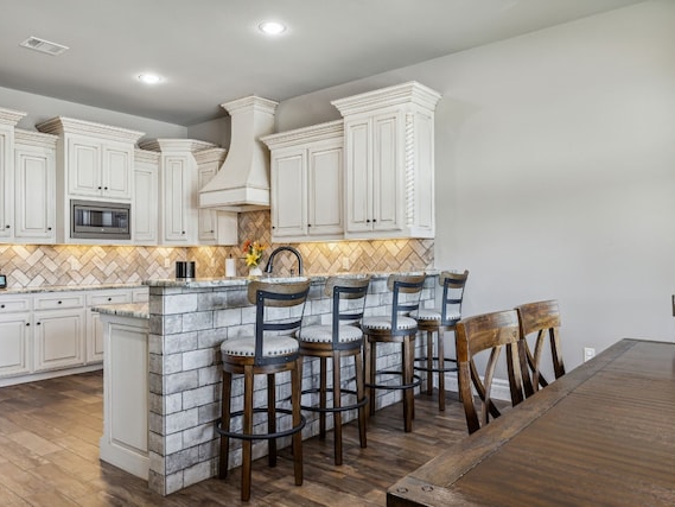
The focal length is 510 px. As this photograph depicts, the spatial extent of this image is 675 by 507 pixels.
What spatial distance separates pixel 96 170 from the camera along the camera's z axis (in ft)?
18.0

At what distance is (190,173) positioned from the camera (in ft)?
20.6

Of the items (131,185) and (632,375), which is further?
(131,185)

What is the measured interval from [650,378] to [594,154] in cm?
253

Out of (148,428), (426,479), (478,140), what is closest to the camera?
(426,479)

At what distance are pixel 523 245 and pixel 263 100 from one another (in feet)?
10.5

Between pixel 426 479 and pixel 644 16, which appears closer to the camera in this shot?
pixel 426 479

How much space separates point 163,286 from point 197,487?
1044 millimetres

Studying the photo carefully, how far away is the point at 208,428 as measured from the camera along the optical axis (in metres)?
2.71

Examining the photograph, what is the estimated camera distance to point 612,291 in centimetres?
366

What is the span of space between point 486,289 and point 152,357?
276 centimetres

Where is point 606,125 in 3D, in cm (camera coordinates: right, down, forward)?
(193, -92, 368)

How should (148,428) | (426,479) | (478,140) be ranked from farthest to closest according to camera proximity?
(478,140) → (148,428) → (426,479)

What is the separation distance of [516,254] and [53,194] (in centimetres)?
464

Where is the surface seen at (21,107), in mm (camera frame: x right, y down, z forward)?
(-3345, -1547, 5344)

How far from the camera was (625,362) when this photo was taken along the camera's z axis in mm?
1861

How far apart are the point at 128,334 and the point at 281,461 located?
113cm

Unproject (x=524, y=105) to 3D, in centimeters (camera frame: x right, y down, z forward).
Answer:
(148, -117, 404)

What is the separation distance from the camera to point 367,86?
500 cm

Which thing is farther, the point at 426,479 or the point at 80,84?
the point at 80,84

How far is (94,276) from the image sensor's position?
588cm

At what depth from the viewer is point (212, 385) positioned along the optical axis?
274 cm

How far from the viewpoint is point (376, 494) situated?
250 cm
